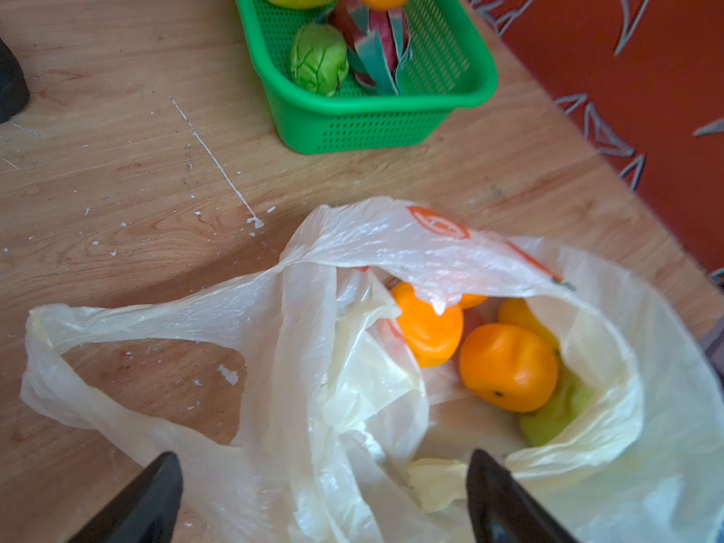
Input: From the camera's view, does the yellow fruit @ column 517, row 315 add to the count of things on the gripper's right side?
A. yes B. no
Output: A. yes
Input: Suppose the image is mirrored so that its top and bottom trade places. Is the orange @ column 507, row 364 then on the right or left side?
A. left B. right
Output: B. right
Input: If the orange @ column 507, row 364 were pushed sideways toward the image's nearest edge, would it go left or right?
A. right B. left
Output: A. right
